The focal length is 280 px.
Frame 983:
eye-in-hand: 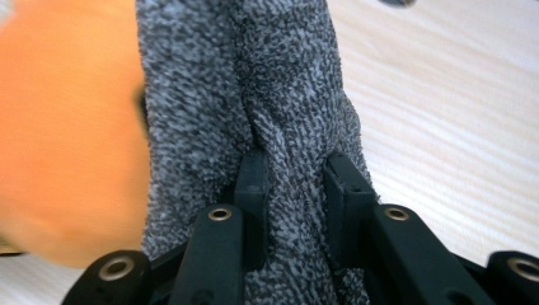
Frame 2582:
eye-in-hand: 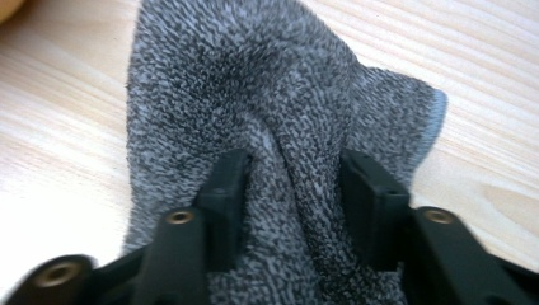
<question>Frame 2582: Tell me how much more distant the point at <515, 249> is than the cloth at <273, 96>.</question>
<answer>3.7 centimetres</answer>
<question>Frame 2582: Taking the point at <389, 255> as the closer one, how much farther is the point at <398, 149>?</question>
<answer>4.0 centimetres</answer>
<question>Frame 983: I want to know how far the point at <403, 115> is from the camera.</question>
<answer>21.9 centimetres</answer>
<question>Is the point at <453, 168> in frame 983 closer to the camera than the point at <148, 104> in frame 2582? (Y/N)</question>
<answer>N</answer>
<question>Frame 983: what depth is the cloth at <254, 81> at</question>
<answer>9.2 centimetres</answer>
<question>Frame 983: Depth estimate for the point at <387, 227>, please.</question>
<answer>6.4 centimetres</answer>
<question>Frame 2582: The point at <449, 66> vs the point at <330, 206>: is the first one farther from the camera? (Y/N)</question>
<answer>Y</answer>
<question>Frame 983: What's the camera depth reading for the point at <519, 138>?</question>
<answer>21.8 centimetres</answer>
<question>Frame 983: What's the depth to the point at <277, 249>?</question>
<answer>8.1 centimetres</answer>
